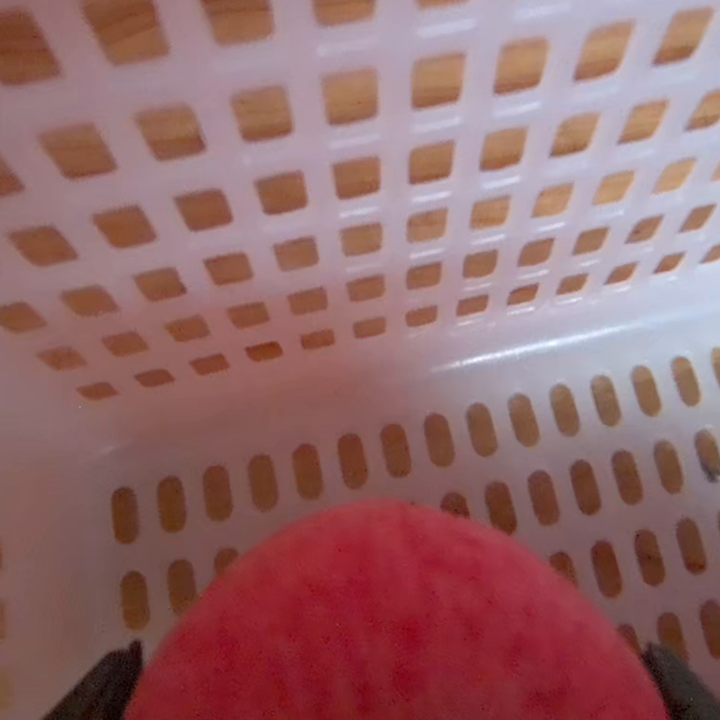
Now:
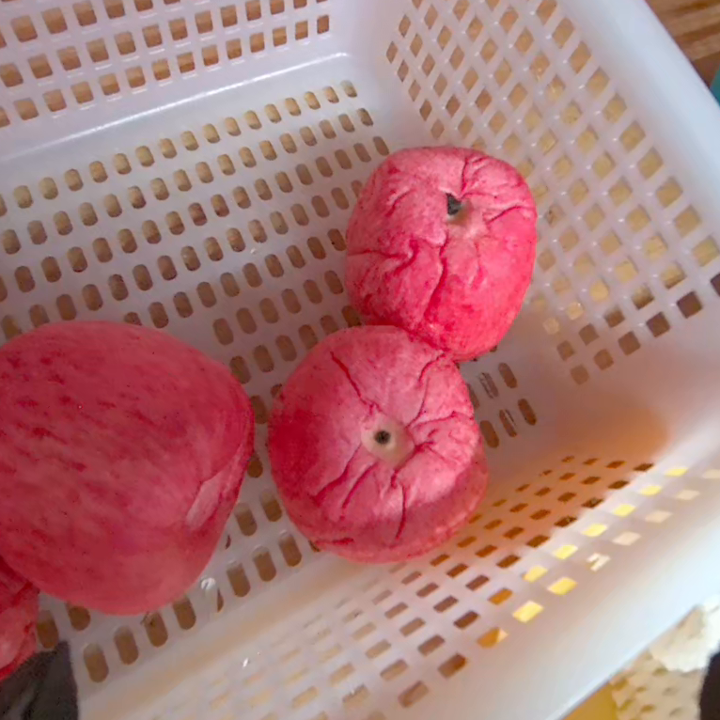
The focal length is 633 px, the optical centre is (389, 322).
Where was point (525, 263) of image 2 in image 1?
out of view
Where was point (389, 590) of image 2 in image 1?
out of view
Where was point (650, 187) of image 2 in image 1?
out of view
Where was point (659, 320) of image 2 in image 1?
out of view
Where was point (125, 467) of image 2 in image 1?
out of view
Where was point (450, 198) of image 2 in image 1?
out of view
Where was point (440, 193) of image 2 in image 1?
out of view
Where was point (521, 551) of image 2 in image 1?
out of view
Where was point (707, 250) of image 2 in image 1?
out of view
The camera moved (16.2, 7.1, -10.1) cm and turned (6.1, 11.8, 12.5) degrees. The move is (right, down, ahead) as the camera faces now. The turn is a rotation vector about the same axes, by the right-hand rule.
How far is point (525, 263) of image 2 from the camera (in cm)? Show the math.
In image 1: out of view, so can't triangulate
Estimated depth ≈ 20.8 cm
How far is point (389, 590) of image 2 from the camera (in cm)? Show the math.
In image 1: out of view, so can't triangulate
Estimated depth ≈ 19.4 cm
